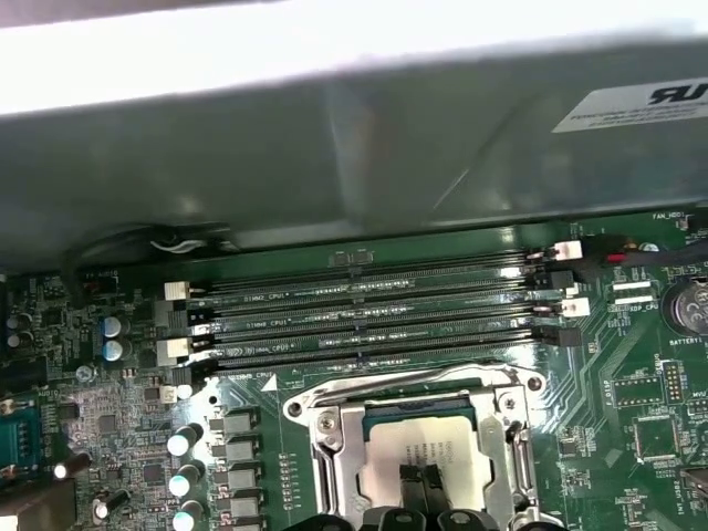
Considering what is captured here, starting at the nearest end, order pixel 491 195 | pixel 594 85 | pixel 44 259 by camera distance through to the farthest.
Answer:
pixel 594 85 → pixel 491 195 → pixel 44 259

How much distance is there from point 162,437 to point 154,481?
17mm

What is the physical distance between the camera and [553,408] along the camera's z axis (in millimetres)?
171

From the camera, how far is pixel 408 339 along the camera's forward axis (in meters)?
0.17

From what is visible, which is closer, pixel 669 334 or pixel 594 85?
pixel 594 85

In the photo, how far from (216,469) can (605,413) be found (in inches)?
6.09

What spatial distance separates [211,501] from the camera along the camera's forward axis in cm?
17.0

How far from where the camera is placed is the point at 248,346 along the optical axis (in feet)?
0.56

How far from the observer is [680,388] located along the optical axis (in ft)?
0.56

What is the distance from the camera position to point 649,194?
0.480ft

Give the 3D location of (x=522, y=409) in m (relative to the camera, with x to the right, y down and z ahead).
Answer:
(0.064, 0.053, 0.166)

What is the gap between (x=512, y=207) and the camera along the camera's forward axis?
0.14 metres

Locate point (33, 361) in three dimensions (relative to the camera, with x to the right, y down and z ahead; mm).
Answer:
(-126, 35, 169)

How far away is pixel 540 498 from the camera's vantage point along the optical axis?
169 mm

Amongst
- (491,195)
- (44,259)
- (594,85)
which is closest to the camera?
(594,85)

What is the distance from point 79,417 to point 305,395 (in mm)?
91

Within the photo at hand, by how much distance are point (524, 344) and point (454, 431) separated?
44 millimetres

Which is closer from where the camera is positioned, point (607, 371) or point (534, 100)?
point (534, 100)

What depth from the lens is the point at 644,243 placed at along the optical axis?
0.573 feet

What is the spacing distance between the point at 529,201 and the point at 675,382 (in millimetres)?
104

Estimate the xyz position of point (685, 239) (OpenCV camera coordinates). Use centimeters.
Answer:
(13.4, -1.3, 17.5)

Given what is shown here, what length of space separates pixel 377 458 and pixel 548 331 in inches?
3.14

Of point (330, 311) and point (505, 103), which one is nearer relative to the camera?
point (505, 103)
